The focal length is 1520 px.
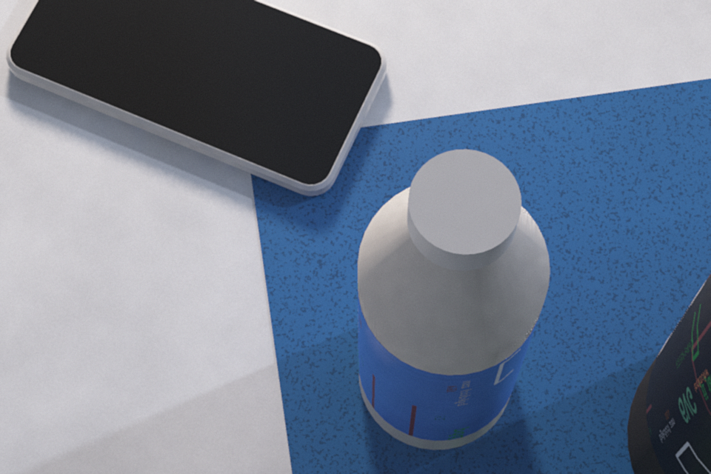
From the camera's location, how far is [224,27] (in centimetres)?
60.6

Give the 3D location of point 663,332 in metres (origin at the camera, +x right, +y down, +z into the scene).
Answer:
(0.115, 0.036, 0.569)

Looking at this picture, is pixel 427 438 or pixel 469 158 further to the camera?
pixel 427 438

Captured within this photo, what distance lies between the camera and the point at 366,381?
0.527m

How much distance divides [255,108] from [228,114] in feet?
0.036

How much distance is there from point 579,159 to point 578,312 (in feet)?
0.205

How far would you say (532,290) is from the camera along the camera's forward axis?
440 millimetres

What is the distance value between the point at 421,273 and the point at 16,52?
0.250 meters

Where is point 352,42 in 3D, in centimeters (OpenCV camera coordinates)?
(-0.1, -7.7, 60.3)

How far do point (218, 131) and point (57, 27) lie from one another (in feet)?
0.262

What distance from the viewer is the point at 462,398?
48.6 centimetres

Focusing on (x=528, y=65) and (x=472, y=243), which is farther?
(x=528, y=65)

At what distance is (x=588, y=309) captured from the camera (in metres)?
0.573

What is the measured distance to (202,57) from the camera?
60.1 cm

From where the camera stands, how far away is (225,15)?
60.8cm

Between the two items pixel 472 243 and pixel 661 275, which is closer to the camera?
pixel 472 243

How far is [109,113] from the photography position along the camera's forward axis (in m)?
0.597
